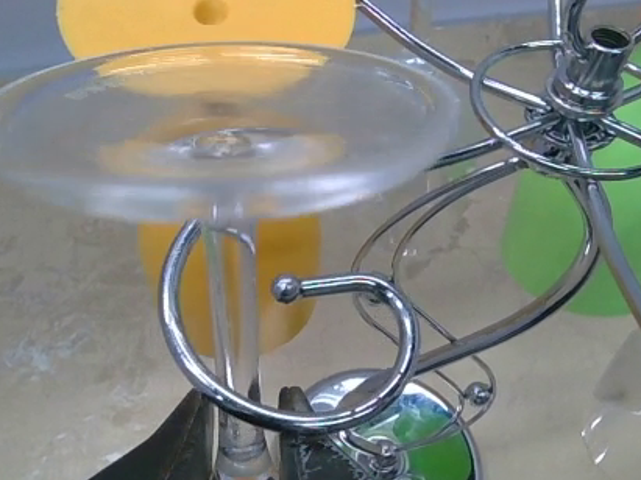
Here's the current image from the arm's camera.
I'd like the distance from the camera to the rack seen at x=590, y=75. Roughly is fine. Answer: 6 inches
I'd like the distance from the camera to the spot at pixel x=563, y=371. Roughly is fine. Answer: 19 inches
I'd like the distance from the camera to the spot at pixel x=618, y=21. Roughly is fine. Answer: 31 inches
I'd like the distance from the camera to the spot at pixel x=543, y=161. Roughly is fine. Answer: 6 inches
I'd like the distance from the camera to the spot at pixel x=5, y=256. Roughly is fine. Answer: 20 inches
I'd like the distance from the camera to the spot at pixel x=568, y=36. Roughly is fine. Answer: 6 inches
